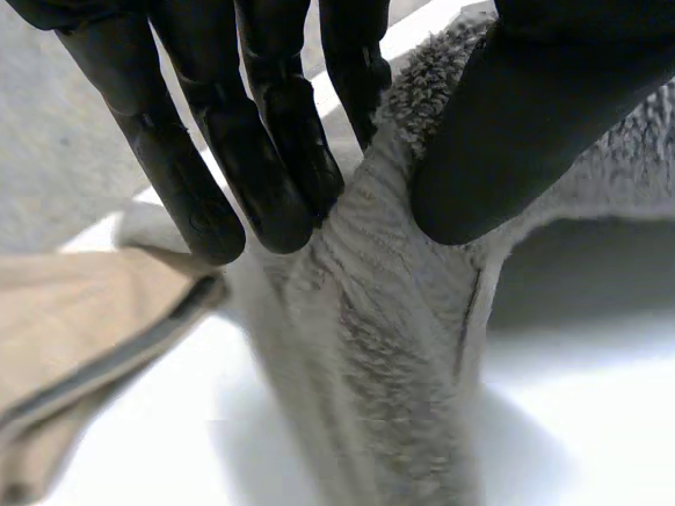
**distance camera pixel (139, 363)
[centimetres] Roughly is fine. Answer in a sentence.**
Pixel (139, 363) has a depth from the camera of 26 centimetres.

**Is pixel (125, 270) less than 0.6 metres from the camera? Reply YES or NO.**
YES

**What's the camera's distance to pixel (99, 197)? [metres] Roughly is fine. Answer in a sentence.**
The depth of pixel (99, 197) is 0.57 metres.

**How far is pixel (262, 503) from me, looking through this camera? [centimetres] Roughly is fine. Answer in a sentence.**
The depth of pixel (262, 503) is 17 centimetres.

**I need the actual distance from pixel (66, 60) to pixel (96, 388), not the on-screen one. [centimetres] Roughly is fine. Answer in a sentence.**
Pixel (66, 60) and pixel (96, 388) are 44 centimetres apart.

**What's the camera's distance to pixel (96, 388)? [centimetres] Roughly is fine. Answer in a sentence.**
Seen from the camera, pixel (96, 388) lies at a depth of 25 centimetres.

